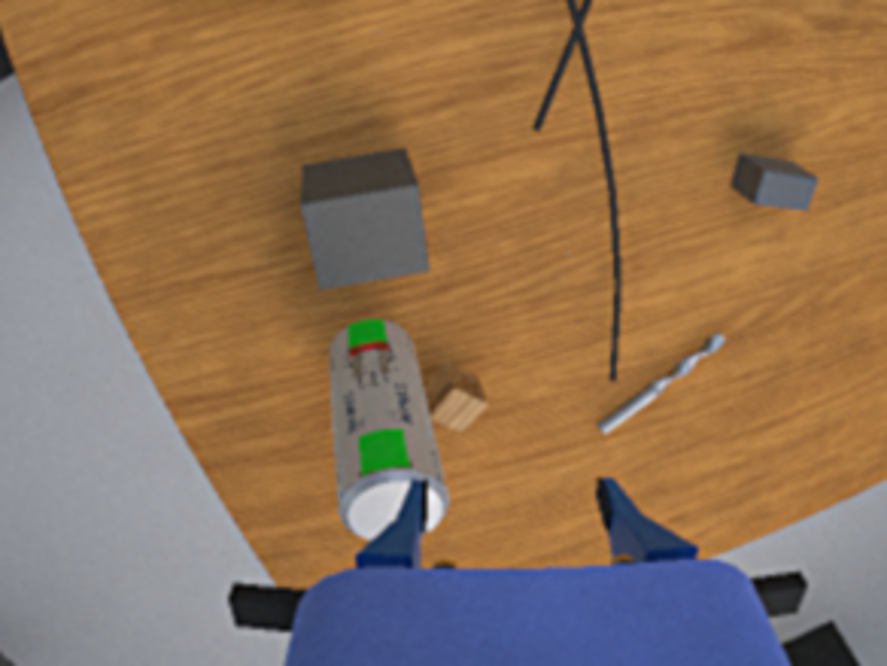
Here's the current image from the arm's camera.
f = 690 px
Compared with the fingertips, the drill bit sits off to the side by 0.130 meters right.
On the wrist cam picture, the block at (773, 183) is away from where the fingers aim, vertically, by 0.034 meters up.
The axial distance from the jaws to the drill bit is 0.280 meters.
